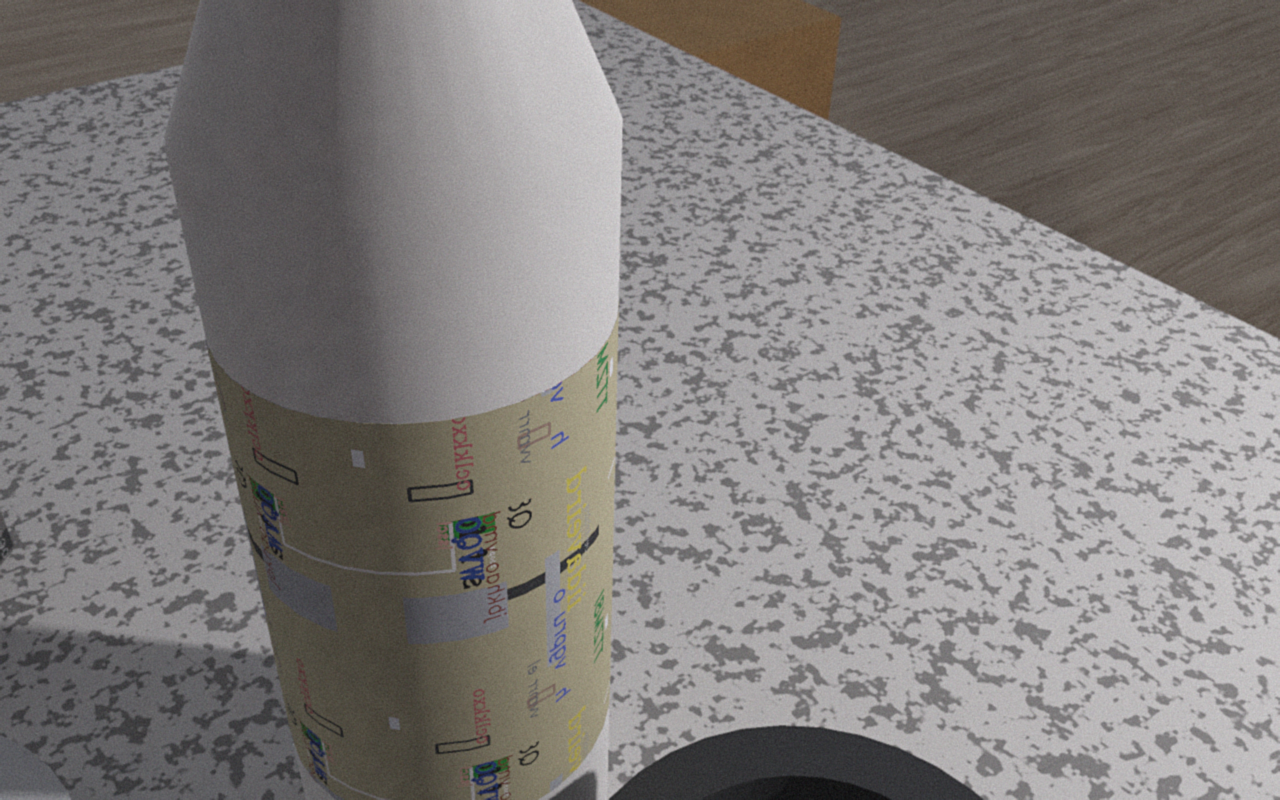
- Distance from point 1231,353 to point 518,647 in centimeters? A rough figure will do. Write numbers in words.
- Thirty-seven centimetres
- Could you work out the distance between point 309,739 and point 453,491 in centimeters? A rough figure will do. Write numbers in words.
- Nine centimetres
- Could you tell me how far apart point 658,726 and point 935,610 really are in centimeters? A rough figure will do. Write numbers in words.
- Ten centimetres
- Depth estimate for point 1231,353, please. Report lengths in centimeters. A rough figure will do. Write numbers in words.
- Fifty centimetres
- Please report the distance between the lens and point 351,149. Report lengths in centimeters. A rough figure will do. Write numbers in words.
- Eighteen centimetres
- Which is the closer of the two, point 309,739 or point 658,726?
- Point 309,739
